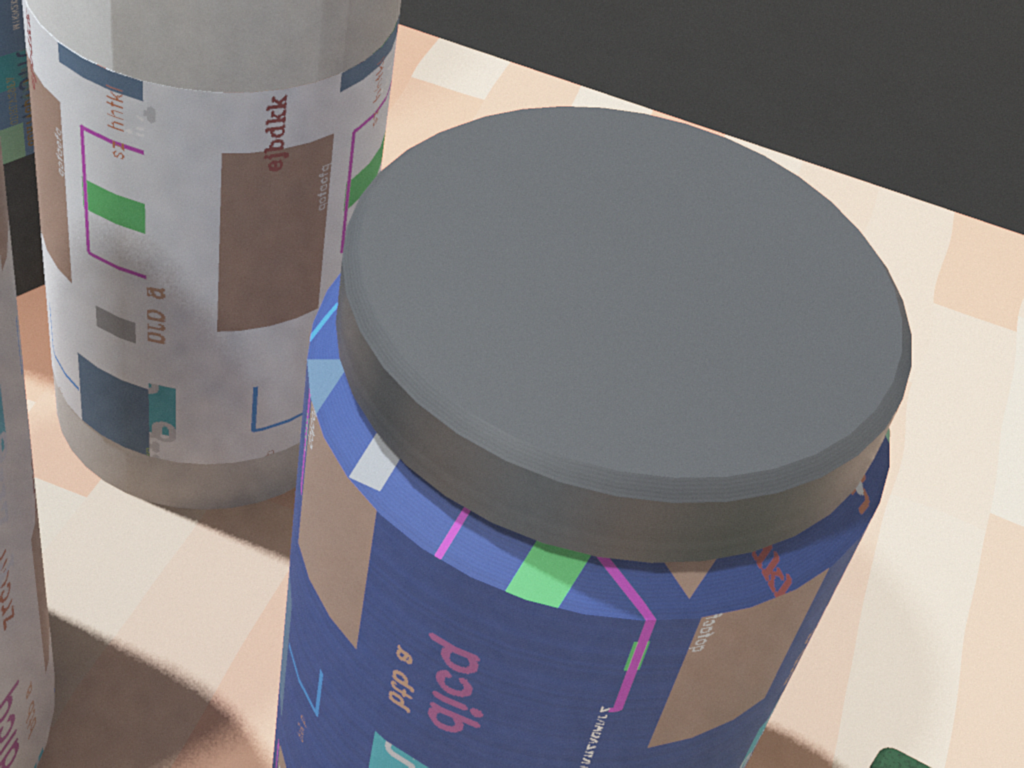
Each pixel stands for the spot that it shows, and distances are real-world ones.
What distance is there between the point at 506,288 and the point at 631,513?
0.113 feet

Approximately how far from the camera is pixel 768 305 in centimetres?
19.3

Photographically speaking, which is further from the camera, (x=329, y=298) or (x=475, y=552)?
(x=329, y=298)

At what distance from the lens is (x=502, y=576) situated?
0.180 meters

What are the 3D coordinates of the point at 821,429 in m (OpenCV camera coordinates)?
(0.037, 0.005, 0.179)

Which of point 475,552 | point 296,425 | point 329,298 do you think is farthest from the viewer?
point 296,425

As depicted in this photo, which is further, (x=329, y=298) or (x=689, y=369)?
(x=329, y=298)

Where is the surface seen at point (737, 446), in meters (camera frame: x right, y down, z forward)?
(0.026, 0.007, 0.175)

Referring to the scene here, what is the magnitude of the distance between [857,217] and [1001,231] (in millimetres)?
45

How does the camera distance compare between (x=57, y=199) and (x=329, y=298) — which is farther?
(x=57, y=199)

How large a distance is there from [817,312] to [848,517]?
2.7cm

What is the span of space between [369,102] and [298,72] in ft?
0.074

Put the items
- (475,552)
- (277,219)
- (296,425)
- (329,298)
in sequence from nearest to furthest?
(475,552) → (329,298) → (277,219) → (296,425)

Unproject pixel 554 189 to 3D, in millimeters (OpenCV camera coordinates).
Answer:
(6, -26, 203)

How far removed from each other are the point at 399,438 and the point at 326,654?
1.93 inches

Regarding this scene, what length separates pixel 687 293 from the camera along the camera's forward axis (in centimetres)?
19.3

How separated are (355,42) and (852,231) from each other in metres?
0.097

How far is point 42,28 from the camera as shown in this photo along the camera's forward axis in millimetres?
255

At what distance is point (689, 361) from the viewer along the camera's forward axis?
7.23 inches

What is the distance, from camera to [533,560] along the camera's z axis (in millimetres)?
180

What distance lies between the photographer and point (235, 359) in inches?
11.61

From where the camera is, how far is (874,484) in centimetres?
20.0

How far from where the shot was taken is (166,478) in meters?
0.319
